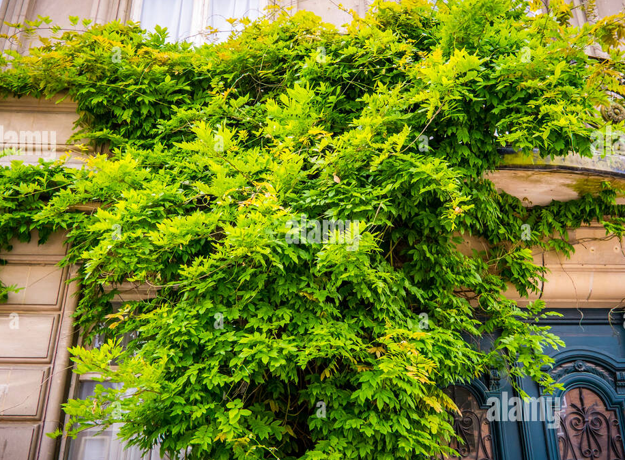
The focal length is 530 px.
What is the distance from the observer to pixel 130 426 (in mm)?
3354

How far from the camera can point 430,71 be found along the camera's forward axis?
4064 millimetres

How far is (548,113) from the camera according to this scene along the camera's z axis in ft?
13.6

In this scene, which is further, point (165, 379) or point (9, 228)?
point (9, 228)

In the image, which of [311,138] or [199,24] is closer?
[311,138]

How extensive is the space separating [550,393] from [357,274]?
290 cm

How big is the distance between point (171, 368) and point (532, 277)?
3.56 m

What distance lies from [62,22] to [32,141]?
1786 mm

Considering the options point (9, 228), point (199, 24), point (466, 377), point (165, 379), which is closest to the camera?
point (165, 379)

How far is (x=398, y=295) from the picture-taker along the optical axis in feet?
13.2

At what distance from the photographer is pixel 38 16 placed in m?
5.68

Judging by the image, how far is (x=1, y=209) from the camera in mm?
4975

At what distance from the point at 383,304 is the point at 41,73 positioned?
4235 mm

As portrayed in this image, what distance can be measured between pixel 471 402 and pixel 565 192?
2311 mm

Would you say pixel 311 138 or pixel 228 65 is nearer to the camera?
pixel 311 138

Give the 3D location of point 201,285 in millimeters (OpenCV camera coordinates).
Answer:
(-760, 385, 3648)

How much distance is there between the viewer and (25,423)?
4.47m

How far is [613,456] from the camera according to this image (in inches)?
201

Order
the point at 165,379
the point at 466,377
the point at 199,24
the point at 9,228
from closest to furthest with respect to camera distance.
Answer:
the point at 165,379 → the point at 466,377 → the point at 9,228 → the point at 199,24

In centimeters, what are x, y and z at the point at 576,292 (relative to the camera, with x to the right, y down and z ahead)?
(279, 66, 553)

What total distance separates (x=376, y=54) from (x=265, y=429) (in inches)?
135

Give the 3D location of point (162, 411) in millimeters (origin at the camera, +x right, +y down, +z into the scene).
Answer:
(-970, 1177, 3397)

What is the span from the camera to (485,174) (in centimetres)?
477
